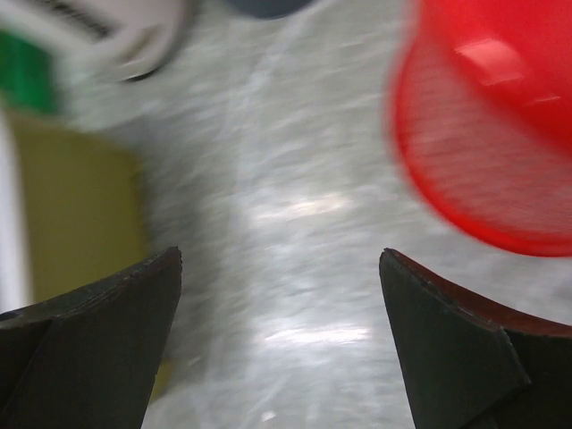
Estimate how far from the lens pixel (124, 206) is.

399mm

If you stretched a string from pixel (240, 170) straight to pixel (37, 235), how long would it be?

195mm

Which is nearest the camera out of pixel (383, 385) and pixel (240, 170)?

Pixel (383, 385)

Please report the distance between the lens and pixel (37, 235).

288mm

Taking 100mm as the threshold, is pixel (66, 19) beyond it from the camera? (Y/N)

Y

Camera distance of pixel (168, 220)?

426mm

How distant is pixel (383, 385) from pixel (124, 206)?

333mm

